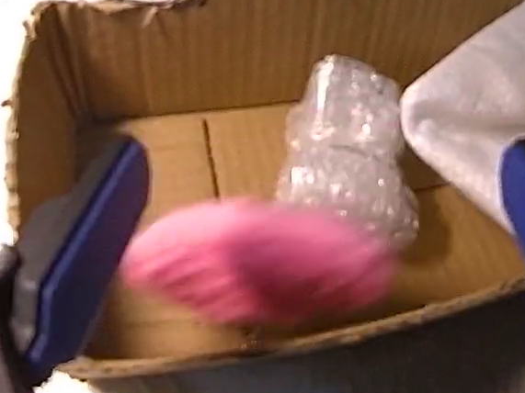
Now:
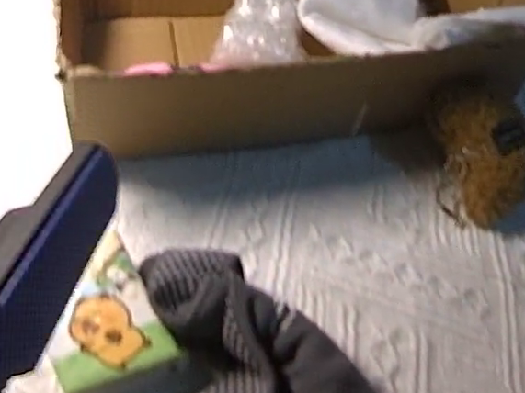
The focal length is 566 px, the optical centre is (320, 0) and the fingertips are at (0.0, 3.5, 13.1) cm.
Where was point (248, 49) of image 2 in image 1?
[331, 203]
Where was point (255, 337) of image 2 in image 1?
out of view
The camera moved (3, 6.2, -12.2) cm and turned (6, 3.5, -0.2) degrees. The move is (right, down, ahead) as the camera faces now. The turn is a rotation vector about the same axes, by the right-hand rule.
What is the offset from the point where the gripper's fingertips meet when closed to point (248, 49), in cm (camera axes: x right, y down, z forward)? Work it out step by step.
Same point in image 1: (331, 203)
Lens distortion: small
Corrected for the turn = (331, 203) rotated by (-6, -3.5, 0.2) degrees = (295, 273)
Shift in y = 273 − 49 = 224 px
Pixels from centre = 273 − 0 = 273 px
Depth = (focal length × move down − pixels from centre × move ahead) ÷ shift = (566 × 6.2 − 273 × (-12.2)) ÷ 224 = (3509.2 − (-3330.6)) ÷ 224 = 6839.8 ÷ 224 = 30.5 cm
Right of the camera = (x − centre x) × depth ÷ focal length = (248 − 320) × 30.5 ÷ 566 = -3.9 cm
Down from the camera = (y − centre y) × depth ÷ focal length = (49 − 0) × 30.5 ÷ 566 = 2.6 cm
From the fingertips = (right, down, depth) − fingertips = (-3.9, 2.6, 30.5) − (0.0, 3.5, 13.1) = (-3.9, -0.9, 17.4) cm
Would the fingertips close on that exact spot? no
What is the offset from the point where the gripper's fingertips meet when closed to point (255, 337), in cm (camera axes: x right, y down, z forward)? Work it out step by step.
Same point in image 1: out of view, so can't triangulate
Depth ≈ 16.9 cm
Right of the camera ≈ -2.2 cm
Down from the camera ≈ 11.6 cm
From the fingertips = (right, down, depth) − fingertips = (-2.2, 11.6, 16.9) − (0.0, 3.5, 13.1) = (-2.2, 8.1, 3.8) cm
Would the fingertips close on that exact spot? no
